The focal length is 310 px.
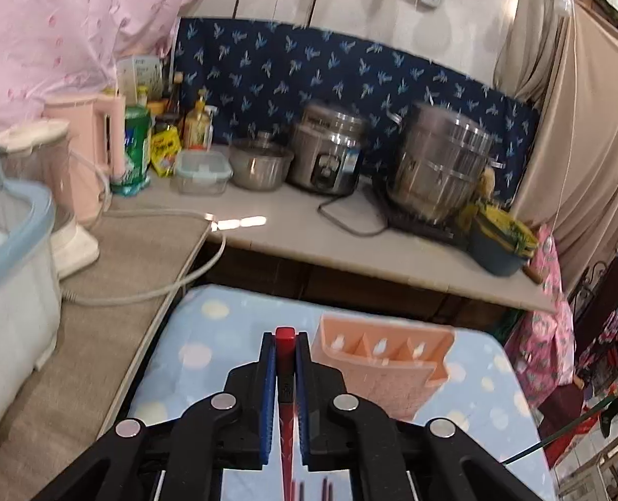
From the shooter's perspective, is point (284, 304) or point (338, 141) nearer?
point (284, 304)

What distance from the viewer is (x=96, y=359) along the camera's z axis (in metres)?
0.294

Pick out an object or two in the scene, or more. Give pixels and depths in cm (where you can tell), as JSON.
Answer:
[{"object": "grey counter", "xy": [284, 235], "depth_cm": 70.0}, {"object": "pink slotted plastic basket", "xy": [381, 361]}, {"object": "pale blue dotted tablecloth", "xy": [203, 336], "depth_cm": 45.2}]

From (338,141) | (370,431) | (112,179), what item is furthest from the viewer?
(338,141)

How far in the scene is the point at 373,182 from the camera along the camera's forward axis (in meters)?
1.154

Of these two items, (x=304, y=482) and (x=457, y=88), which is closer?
(x=304, y=482)

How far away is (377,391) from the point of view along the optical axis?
339 mm

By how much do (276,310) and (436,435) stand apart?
501mm

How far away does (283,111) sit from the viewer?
3.508 ft

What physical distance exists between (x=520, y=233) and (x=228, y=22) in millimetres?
1163

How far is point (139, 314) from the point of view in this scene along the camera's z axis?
373 mm

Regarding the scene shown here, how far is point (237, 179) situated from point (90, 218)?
42.6 centimetres

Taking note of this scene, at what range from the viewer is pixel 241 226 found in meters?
0.685

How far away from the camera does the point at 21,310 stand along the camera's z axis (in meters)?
0.186

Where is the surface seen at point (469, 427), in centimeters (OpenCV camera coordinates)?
(27.0, 28.5, 40.2)

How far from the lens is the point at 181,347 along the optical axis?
420 millimetres

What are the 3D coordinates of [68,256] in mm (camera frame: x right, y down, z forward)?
(-372, 7, 379)

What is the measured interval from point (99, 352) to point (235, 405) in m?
0.343
